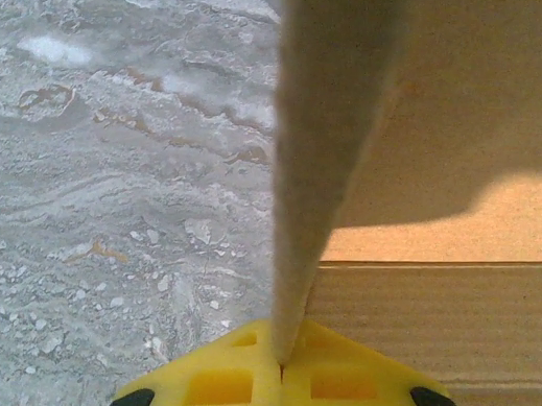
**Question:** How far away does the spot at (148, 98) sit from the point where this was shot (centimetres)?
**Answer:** 16.2

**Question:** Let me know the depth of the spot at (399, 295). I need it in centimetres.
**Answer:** 12.9

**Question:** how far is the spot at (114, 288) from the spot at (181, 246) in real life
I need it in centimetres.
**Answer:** 2.5

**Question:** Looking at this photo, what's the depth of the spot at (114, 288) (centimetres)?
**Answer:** 13.5

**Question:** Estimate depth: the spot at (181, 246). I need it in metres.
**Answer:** 0.140

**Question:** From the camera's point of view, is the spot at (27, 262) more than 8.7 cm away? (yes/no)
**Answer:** Yes

